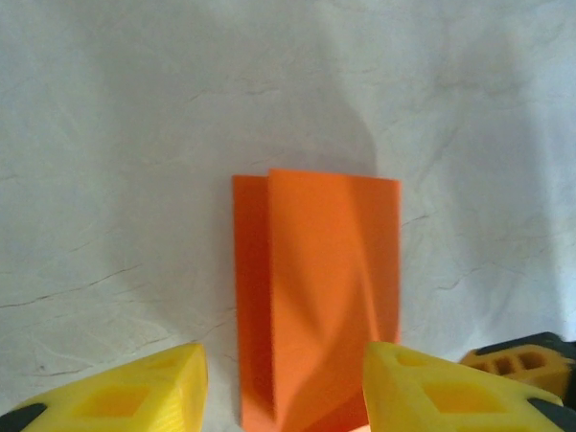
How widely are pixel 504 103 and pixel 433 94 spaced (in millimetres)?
97

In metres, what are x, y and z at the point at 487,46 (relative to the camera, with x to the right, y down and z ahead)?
(0.142, -0.121, 0.270)

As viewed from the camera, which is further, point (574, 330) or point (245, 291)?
point (574, 330)

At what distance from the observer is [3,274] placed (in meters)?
0.099

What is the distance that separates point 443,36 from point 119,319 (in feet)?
0.782

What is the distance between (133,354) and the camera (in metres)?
0.119

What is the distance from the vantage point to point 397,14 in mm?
206

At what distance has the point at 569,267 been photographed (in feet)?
1.212

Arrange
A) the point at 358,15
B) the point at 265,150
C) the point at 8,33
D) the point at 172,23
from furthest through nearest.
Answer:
the point at 358,15
the point at 265,150
the point at 172,23
the point at 8,33

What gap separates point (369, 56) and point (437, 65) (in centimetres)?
6.3

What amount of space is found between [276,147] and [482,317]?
0.658 feet

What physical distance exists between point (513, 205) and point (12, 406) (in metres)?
0.320

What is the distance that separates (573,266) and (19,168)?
1.494 feet

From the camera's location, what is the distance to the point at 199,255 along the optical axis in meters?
0.134

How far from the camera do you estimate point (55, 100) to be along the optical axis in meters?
0.107

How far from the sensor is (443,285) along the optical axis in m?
0.230

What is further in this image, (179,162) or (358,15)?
(358,15)

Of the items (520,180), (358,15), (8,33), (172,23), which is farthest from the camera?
(520,180)

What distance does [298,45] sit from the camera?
0.535ft

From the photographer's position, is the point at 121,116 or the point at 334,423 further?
the point at 334,423

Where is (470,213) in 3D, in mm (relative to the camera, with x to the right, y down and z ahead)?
(121, -2, 251)

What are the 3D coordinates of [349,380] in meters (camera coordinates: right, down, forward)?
(0.024, 0.066, 0.149)

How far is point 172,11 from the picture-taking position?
0.129 m
